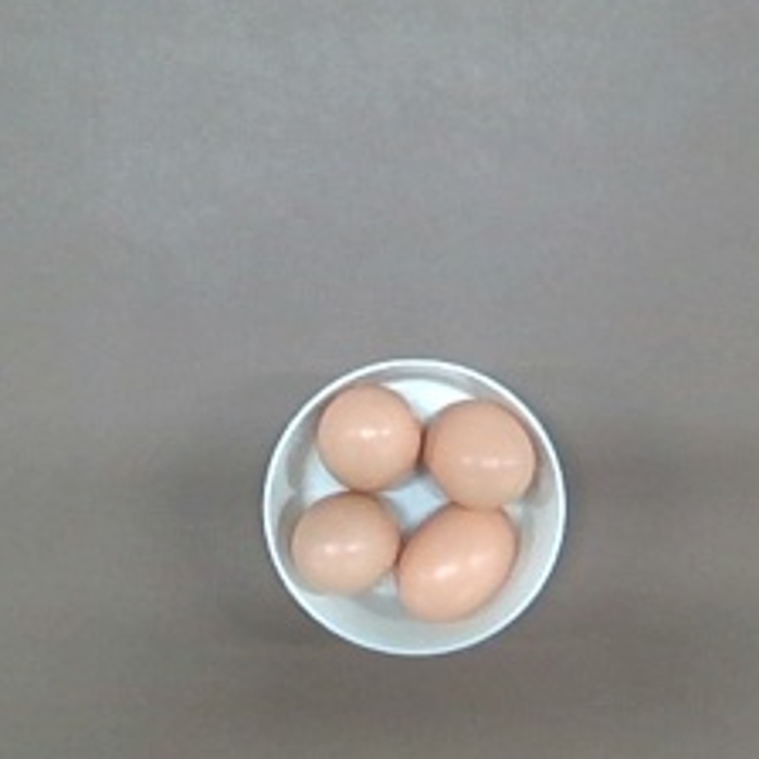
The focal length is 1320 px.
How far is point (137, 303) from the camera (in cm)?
55.8
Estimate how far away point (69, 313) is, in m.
0.559
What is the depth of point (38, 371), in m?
0.562
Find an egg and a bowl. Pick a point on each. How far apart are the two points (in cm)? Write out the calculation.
Egg: pixel (455, 560), depth ≈ 51.9 cm
Bowl: pixel (367, 618), depth ≈ 53.3 cm
Gap across the image ≈ 4.3 cm
Depth gap = 53.3 - 51.9 = 1.4 cm
Total distance = √(gap across the image² + depth gap²) = √(4.3² + 1.4²) = 4.5 cm
